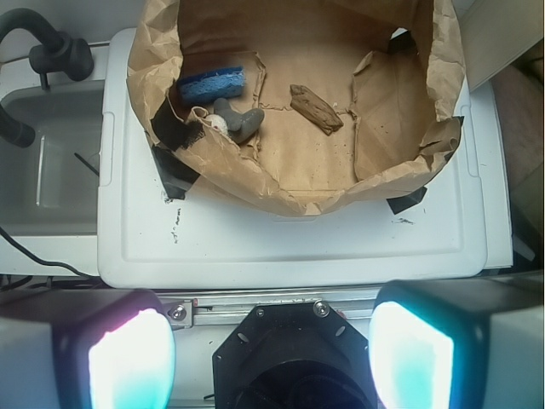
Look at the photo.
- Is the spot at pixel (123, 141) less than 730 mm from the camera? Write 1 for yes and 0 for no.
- 1
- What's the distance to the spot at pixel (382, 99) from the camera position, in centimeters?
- Approx. 28.1 cm
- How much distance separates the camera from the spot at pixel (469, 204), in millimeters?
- Approx. 280 mm
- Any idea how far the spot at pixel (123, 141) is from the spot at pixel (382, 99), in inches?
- Approx. 10.9 in
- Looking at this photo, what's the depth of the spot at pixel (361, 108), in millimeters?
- Approx. 282 mm
